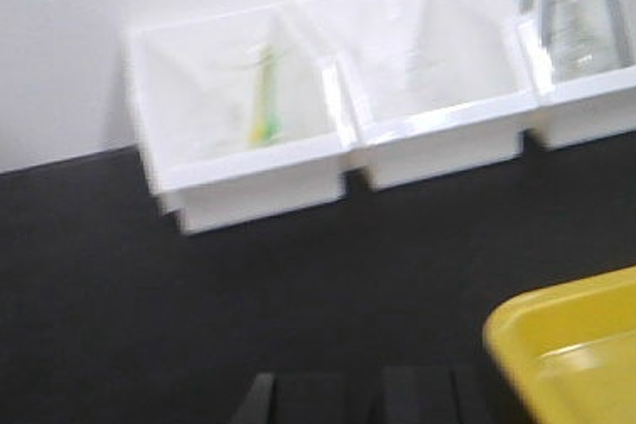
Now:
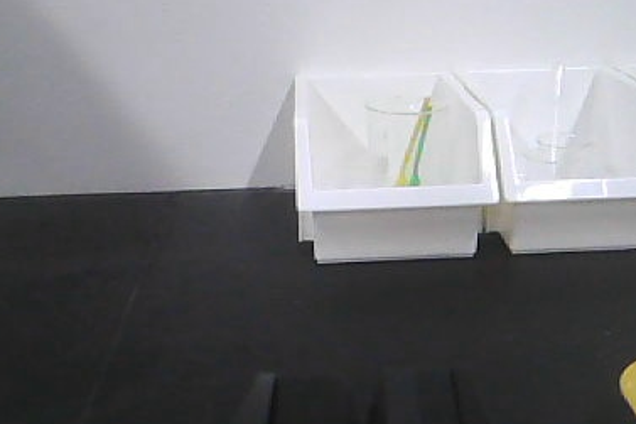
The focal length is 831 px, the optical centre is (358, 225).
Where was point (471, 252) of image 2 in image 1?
[337, 195]
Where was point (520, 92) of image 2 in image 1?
[360, 12]
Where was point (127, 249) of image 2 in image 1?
out of view
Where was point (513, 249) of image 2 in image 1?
[377, 185]
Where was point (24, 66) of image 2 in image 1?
out of view
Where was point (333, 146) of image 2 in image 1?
[181, 98]
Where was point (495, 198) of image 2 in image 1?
[349, 146]
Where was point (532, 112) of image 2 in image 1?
[375, 30]
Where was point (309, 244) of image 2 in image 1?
[175, 214]
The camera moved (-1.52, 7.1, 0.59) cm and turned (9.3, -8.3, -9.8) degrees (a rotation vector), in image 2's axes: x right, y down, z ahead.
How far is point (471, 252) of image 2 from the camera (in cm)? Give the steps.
Match in image 1: (337, 195)
Lens distortion: small
With the camera's turn undone = (337, 195) rotated by (-9.3, 8.3, 9.8) degrees = (452, 338)
Disparity in y = 338 − 252 = 86 px
Pixels from centre = 338 − 225 = 113 px
Depth = (focal length × move down − pixels from centre × move ahead) / disparity = (831 × 7.1 − 113 × 0.59) / 86 = (5900.1 − 66.67) / 86 = 5833.43 / 86 = 67.8 cm
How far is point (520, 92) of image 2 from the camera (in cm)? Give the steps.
Match in image 1: (360, 12)
Lens distortion: small
With the camera's turn undone = (360, 12) rotated by (-9.3, 8.3, 9.8) degrees = (504, 162)
Disparity in y = 162 − 92 = 70 px
Pixels from centre = 162 − 225 = -63 px
Depth = (focal length × move down − pixels from centre × move ahead) / disparity = (831 × 7.1 − (-63) × 0.59) / 70 = (5900.1 − (-37.17)) / 70 = 5937.27 / 70 = 84.8 cm
